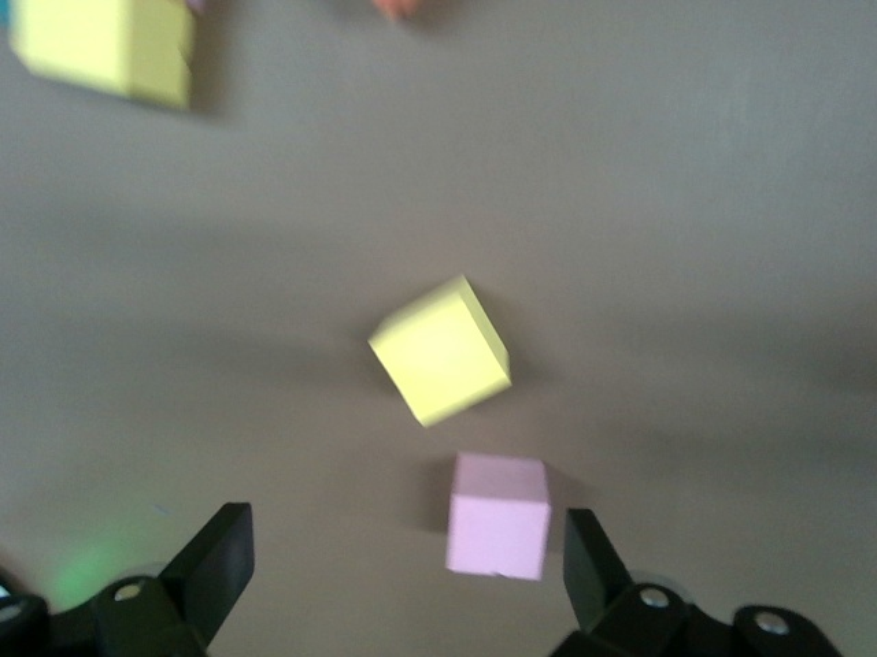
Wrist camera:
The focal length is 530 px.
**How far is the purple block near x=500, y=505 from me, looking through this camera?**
346 millimeters

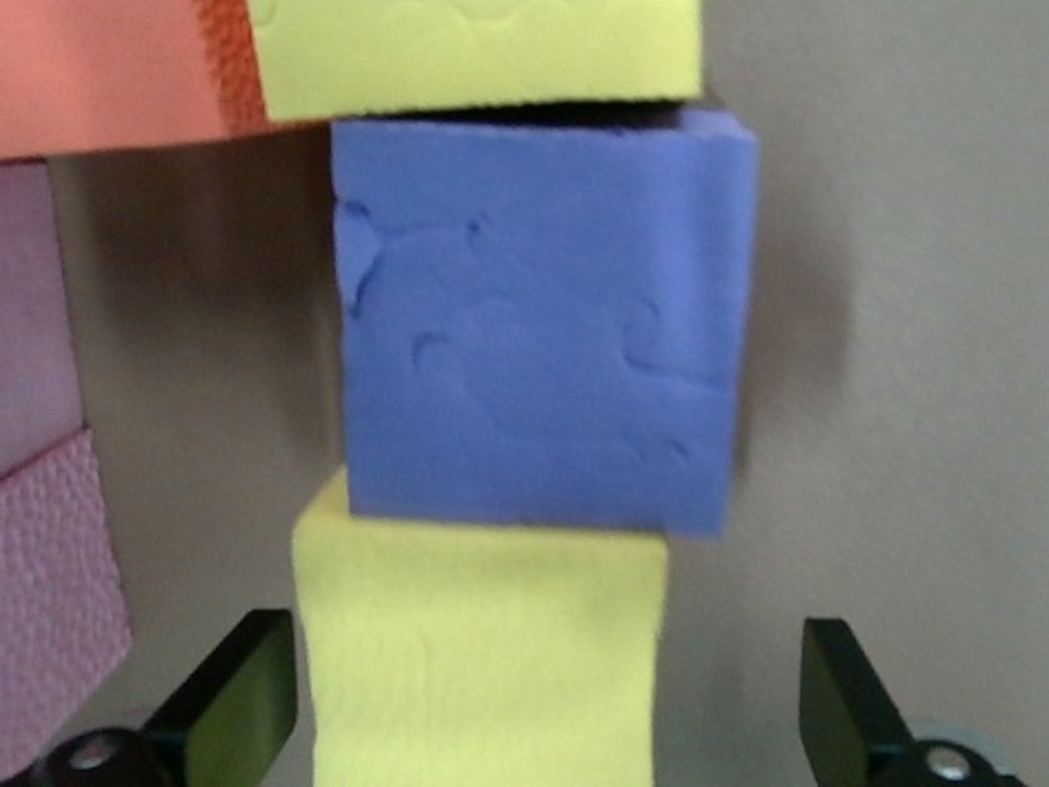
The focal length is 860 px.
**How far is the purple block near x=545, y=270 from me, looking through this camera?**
122 millimeters

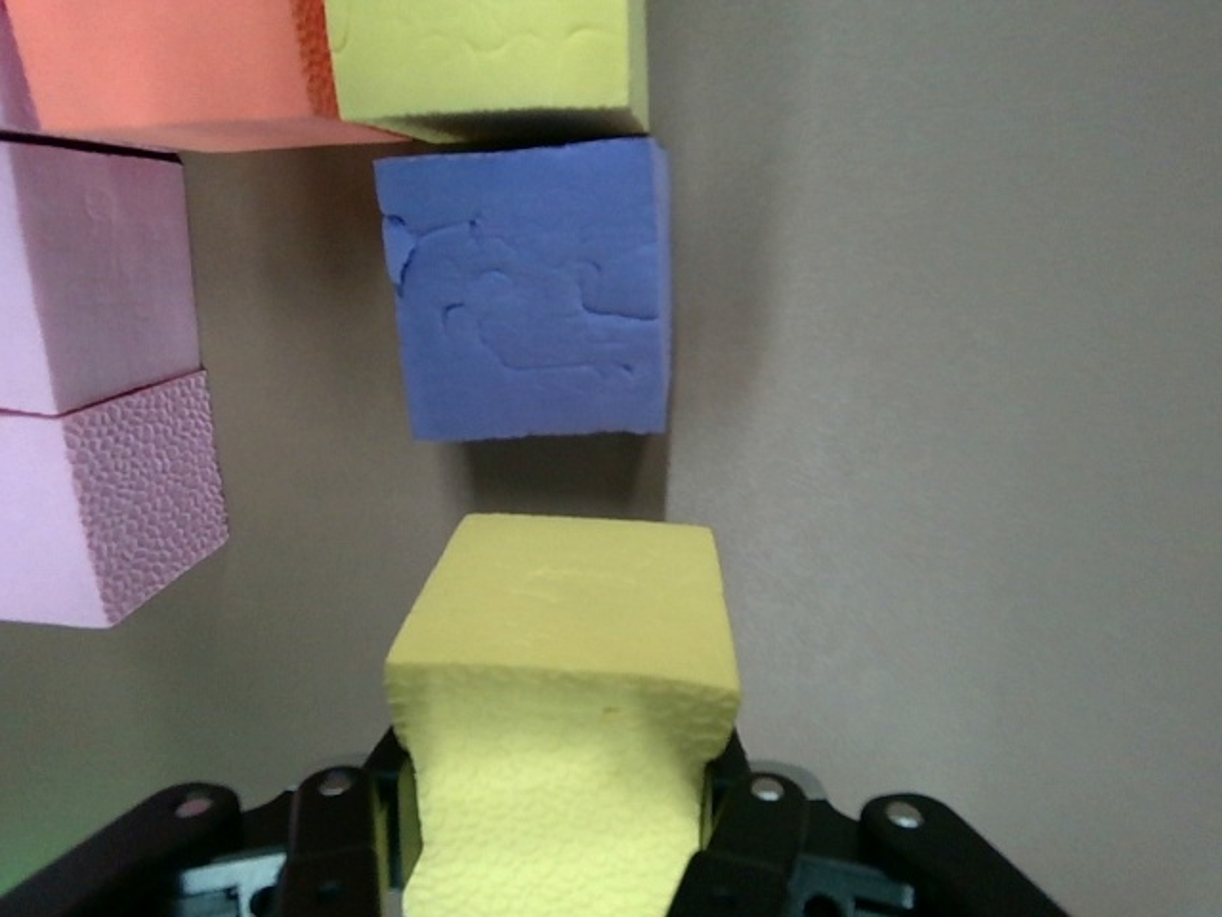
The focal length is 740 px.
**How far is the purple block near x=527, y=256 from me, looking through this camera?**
155 millimeters

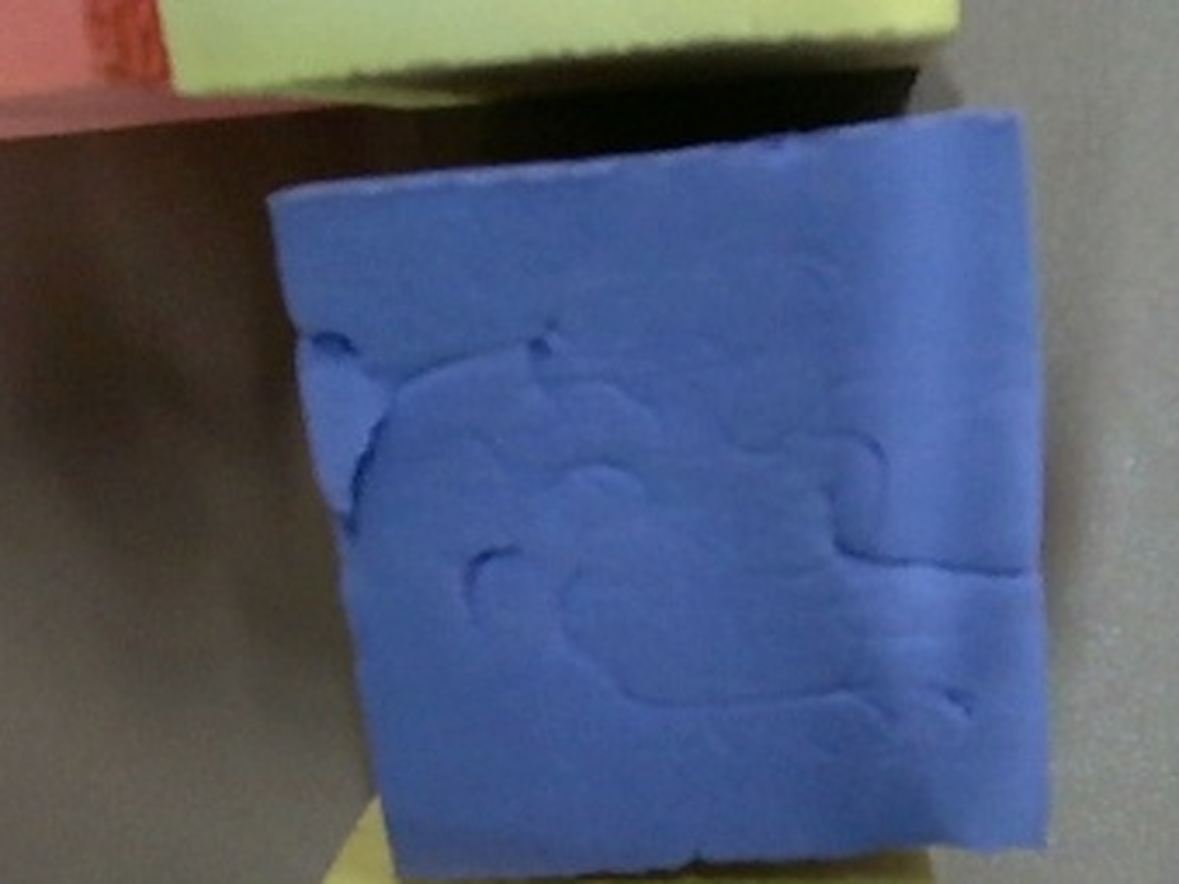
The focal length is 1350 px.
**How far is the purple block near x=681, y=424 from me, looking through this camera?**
107 millimeters

